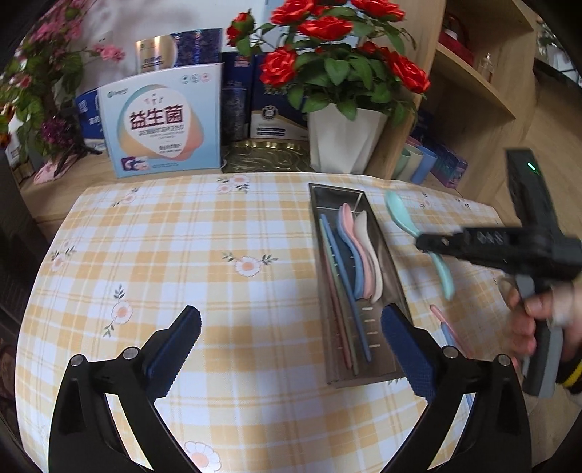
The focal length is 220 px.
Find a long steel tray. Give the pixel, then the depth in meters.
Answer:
(395, 277), 0.236 meters

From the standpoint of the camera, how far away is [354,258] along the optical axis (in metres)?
0.28

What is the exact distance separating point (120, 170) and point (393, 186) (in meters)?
0.63

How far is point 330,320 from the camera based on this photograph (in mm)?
233

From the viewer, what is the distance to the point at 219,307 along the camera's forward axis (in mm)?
226

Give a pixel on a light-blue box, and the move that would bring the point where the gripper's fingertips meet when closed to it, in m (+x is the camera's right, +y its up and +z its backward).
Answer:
(160, 124), offset (-0.262, 0.274, -0.223)

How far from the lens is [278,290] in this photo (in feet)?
0.83

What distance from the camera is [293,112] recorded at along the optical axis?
0.56 m

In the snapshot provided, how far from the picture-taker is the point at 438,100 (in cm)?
59.1

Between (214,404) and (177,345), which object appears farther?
(214,404)

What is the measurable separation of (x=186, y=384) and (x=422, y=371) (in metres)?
0.20

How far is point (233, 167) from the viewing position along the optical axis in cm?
47.0

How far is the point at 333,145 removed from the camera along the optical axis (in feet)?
1.31

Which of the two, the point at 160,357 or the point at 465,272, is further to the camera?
the point at 465,272

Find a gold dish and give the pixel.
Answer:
(266,156)

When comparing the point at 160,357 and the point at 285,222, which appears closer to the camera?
the point at 160,357

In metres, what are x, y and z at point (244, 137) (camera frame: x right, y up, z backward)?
(-0.127, 0.298, -0.582)

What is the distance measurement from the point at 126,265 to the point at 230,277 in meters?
0.15

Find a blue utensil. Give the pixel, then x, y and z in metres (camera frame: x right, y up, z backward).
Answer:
(446, 328), at (0.214, -0.117, -0.235)

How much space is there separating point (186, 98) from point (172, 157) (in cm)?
13.8

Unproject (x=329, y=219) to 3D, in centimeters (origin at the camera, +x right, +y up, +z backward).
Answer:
(6.3, 3.5, -34.9)
